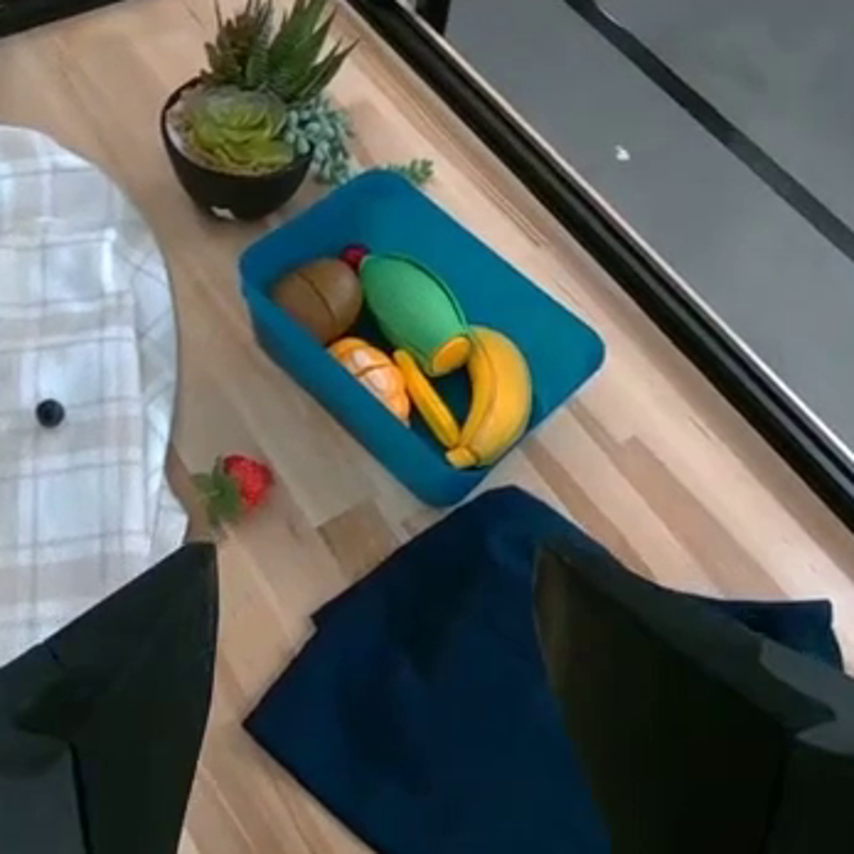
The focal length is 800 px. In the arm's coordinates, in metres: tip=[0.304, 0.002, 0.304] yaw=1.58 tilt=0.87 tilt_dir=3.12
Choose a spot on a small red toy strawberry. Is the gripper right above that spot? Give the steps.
Small red toy strawberry: pixel (235, 483)
Spot straight below the gripper: (311, 792)
Gap right in the picture ~ -0.043 m
Gap up in the picture ~ 0.148 m
Picture right, in the arm's axes = (cos(yaw), sin(yaw)) = (cos(1.58), sin(1.58)) = (-0.009, 1.000)
Picture up, in the arm's axes = (-sin(yaw), cos(yaw)) = (-1.000, -0.009)
Move = gap right * picture right + gap up * picture up = -0.043 * (-0.009, 1.000) + 0.148 * (-1.000, -0.009) = (-0.148, -0.044) m
New position = tip + move = (0.304, 0.002) + (-0.148, -0.044) = (0.156, -0.042) m
Distance to move = sqrt((-0.148)**2 + (-0.044)**2) = 0.154 m
Lined up (within 0.02 m)? 0.154 >= 0.02, so no
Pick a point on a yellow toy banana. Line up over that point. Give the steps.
Yellow toy banana: pixel (495, 392)
Spot straight below the gripper: (311, 792)
Gap right in the picture ~ 0.105 m
Gap up in the picture ~ 0.211 m
Picture right, in the arm's axes = (cos(yaw), sin(yaw)) = (cos(1.58), sin(1.58)) = (-0.009, 1.000)
Picture up, in the arm's axes = (-sin(yaw), cos(yaw)) = (-1.000, -0.009)
Move = gap right * picture right + gap up * picture up = 0.105 * (-0.009, 1.000) + 0.211 * (-1.000, -0.009) = (-0.212, 0.103) m
New position = tip + move = (0.304, 0.002) + (-0.212, 0.103) = (0.092, 0.105) m
Distance to move = sqrt((-0.212)**2 + 0.103**2) = 0.236 m
Lined up already (within 0.02 m)? 0.236 >= 0.02, so no
